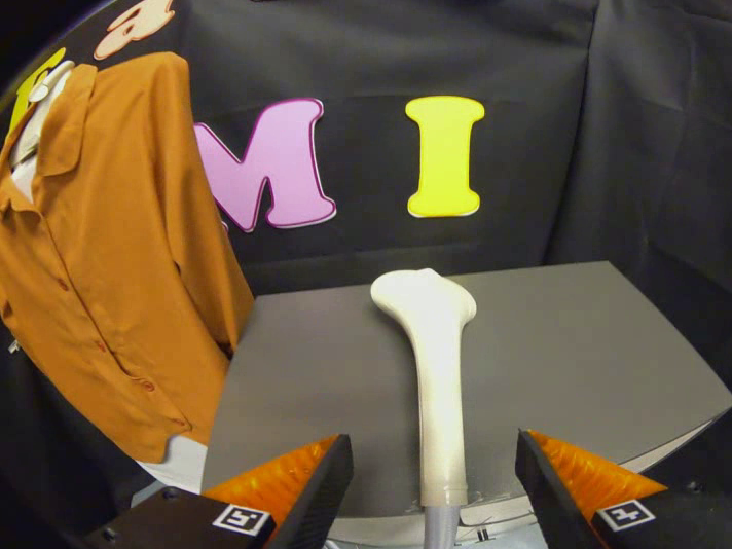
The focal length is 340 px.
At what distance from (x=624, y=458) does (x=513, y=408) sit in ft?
0.363

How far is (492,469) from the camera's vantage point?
7.61 inches

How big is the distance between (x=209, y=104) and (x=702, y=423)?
93.0 centimetres

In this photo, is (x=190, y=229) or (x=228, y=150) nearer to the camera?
(x=190, y=229)

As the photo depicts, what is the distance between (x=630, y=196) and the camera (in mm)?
558

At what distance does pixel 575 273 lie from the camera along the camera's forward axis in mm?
374

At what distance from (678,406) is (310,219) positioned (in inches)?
28.56

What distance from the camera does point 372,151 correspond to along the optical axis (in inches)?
25.14

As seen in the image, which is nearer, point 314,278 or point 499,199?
point 499,199

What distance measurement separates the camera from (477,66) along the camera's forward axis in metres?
0.533

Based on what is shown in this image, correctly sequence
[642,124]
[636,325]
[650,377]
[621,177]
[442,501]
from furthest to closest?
1. [621,177]
2. [642,124]
3. [636,325]
4. [650,377]
5. [442,501]

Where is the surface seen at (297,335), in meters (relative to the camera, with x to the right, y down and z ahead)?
(-0.076, 0.074, 0.357)

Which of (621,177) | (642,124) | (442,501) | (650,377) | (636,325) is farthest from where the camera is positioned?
(621,177)

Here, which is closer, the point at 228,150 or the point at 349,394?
the point at 349,394

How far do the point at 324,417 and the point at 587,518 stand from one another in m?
0.235

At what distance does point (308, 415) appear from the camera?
0.264m

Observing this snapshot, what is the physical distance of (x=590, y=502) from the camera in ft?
0.203

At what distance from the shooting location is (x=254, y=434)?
0.251 m

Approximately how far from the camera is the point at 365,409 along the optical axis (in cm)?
26.2

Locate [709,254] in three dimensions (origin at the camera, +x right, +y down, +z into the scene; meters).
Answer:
(0.662, -0.068, 0.400)

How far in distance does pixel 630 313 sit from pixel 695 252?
0.402 meters

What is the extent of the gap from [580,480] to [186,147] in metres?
0.372

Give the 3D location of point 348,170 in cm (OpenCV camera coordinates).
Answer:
(-4.4, -24.3, 65.9)
